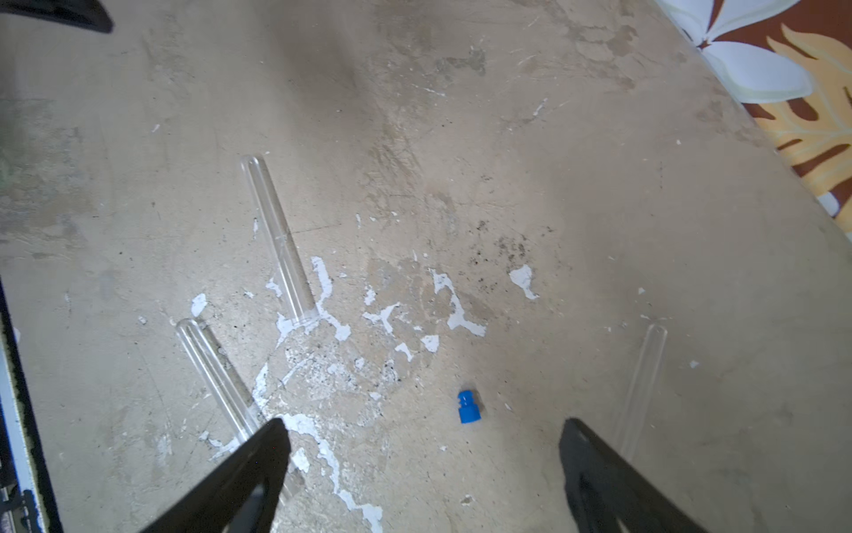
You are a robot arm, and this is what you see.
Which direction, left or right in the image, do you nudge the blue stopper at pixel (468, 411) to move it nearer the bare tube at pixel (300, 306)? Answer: Left
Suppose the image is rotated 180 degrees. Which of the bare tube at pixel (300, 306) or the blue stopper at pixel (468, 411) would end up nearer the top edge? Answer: The blue stopper
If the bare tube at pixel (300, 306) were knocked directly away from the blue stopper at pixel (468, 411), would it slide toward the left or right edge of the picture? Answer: Left
